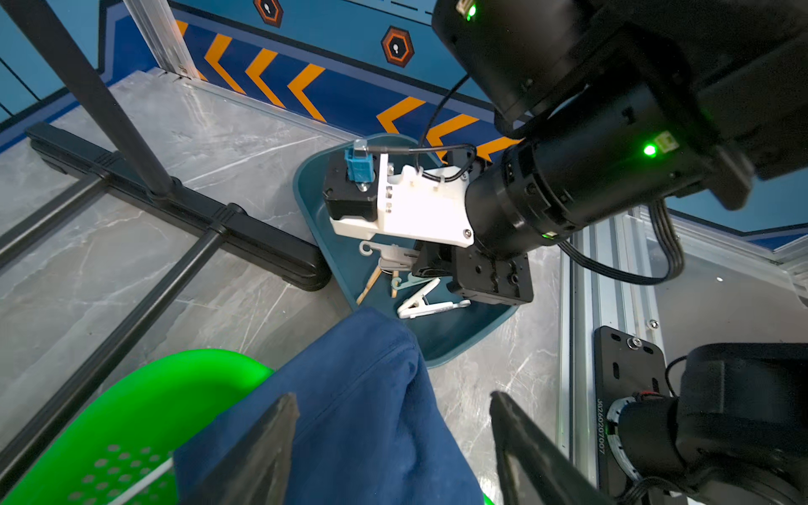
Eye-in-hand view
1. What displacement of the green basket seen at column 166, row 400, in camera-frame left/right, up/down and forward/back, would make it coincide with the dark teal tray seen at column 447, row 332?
right by 19.9cm, up by 0.7cm, forward by 12.1cm
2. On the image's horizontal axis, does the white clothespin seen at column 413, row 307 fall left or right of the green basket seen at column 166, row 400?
right
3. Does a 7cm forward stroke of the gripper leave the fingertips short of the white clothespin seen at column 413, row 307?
yes
